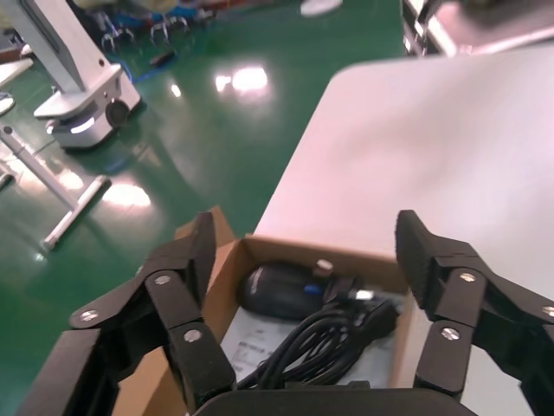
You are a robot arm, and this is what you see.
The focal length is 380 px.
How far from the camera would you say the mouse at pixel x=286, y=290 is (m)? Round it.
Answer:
0.4
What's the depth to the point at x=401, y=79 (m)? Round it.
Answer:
0.6
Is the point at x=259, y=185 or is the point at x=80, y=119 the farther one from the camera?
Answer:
point at x=80, y=119
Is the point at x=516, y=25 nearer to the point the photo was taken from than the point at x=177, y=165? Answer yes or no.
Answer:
yes
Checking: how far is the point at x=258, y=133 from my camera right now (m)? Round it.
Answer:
2.0
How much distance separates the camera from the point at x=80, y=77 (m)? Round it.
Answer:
2.2
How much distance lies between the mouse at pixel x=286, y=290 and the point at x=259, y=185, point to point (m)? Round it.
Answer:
1.4
